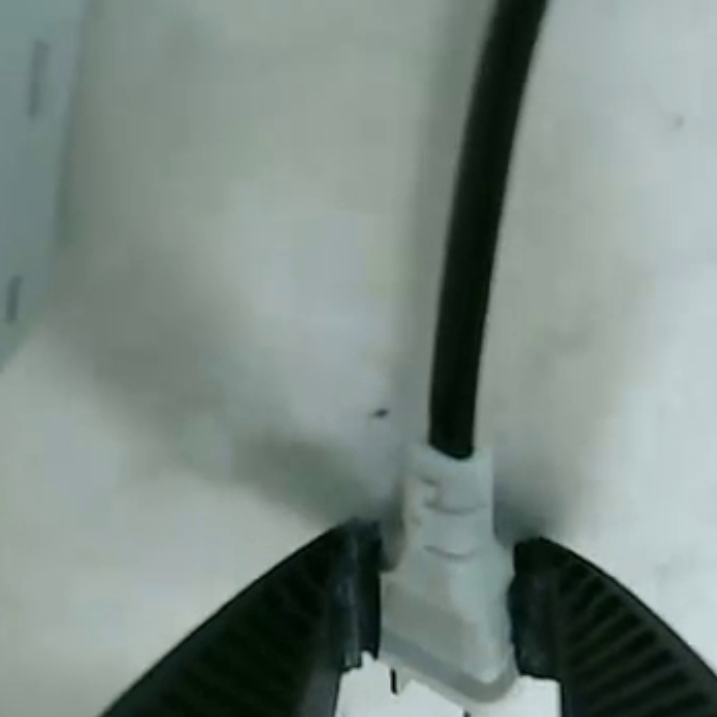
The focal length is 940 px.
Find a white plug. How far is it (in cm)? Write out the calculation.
Position in the image: (445, 637)
Endpoints: (383, 577), (511, 577)
Size in pixels = 511 - 383 = 128 px
Real size ~ 1.7 cm
Depth = focal length * real size / size in pixels = 940 * 1.7 / 128 = 12.5 cm
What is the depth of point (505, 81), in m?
0.07
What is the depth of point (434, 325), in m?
0.10
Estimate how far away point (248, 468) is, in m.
0.12
